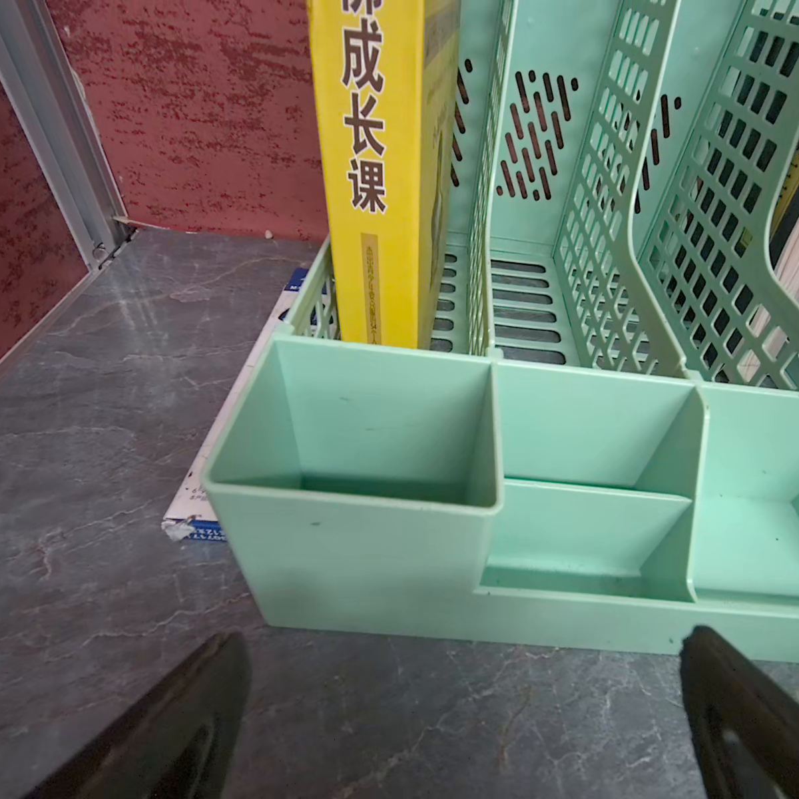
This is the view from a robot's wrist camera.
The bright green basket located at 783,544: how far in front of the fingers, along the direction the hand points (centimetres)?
approx. 9.2 centimeters

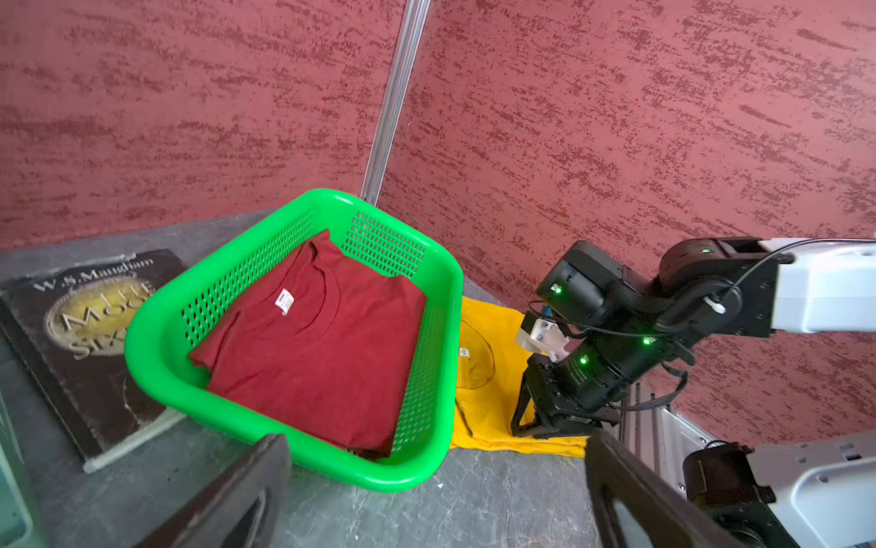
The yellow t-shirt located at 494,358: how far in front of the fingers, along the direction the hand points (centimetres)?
approx. 32.2 centimeters

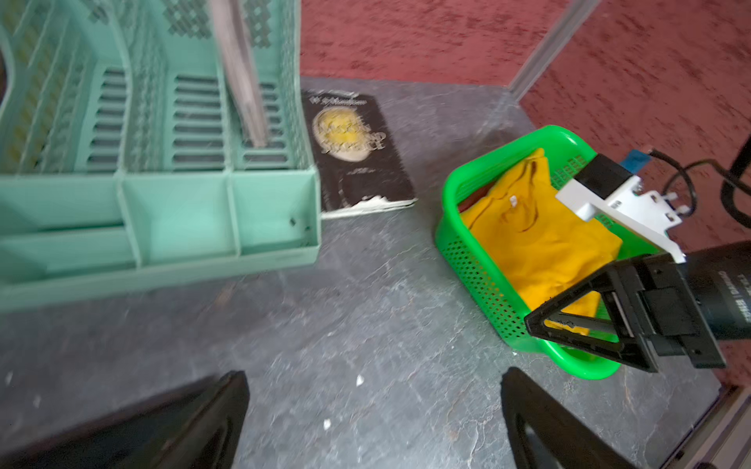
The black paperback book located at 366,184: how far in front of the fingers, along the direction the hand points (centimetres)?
approx. 31.2 centimeters

